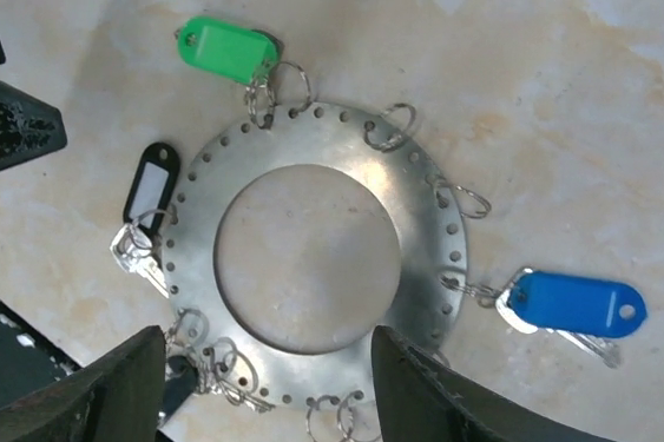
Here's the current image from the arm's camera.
### Looking at the image, does the silver key at (596, 345) sit to the right of the end effector?
yes

### Looking at the image, does the blue tag sit to the right of the end effector?
yes

### Looking at the image, does the green-tagged key at (224, 48) sit to the right of the end effector?
no

### distance from camera to the silver key at (596, 345) in millimetres? Just the number.
203

### Tell me the along-axis distance from the gripper's tips to the blue tag. Use millimetres. Just the number.
36

